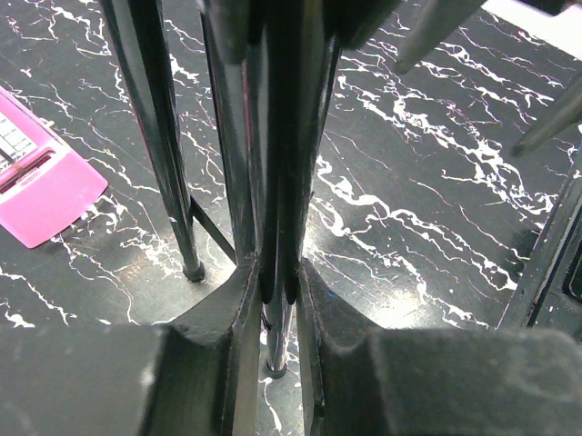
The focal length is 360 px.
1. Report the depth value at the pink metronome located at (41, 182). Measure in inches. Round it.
Roughly 12 inches from the viewpoint.
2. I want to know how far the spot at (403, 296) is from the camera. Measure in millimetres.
The spot at (403, 296) sits about 342 millimetres away.
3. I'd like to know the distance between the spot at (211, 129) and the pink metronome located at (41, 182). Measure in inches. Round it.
Approximately 7 inches.
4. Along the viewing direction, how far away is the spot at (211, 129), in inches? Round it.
Maybe 16 inches.
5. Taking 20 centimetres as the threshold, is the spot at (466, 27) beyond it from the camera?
Yep.
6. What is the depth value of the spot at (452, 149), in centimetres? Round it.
About 42 centimetres from the camera.
